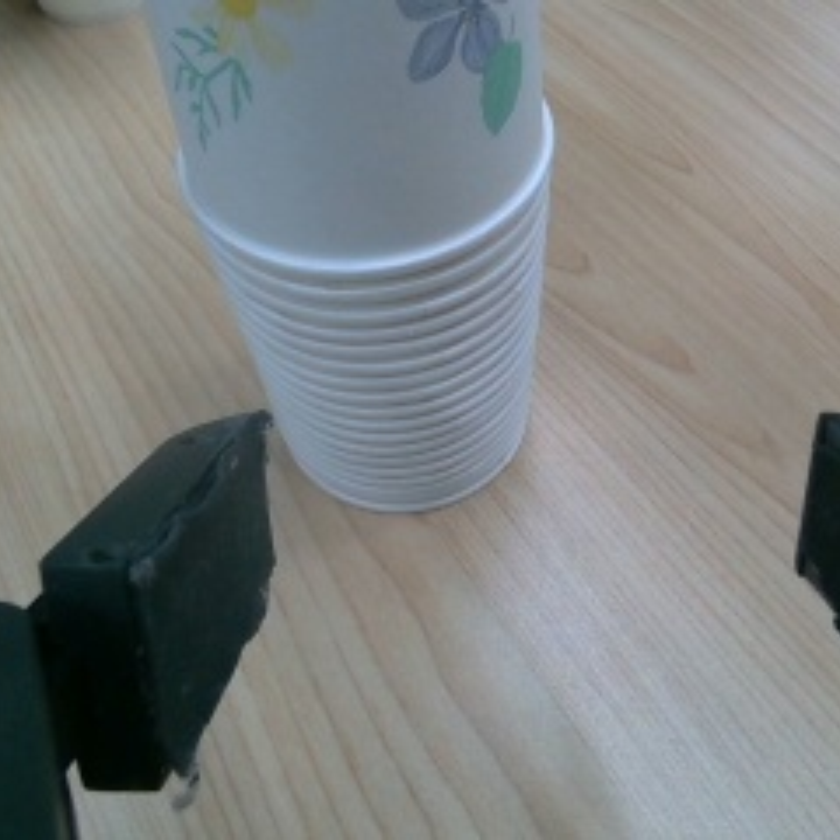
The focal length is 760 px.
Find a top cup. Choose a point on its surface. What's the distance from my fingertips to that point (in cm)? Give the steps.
Where the fingertips would meet: at (534, 463), depth ≈ 11.2 cm
Top cup: at (358, 106), depth ≈ 10.8 cm
Forward = object depth - fingertip depth = 10.8 - 11.2 = -0.4 cm
Right of the fingertips ≈ -2.5 cm
Down from the fingertips ≈ -5.1 cm
Total distance = √(forward² + right² + down²) = √((-0.4)² + (-2.5)² + (-5.1)²) = 5.7 cm
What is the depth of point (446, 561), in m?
0.201
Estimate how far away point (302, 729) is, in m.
0.179
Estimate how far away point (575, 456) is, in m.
0.218
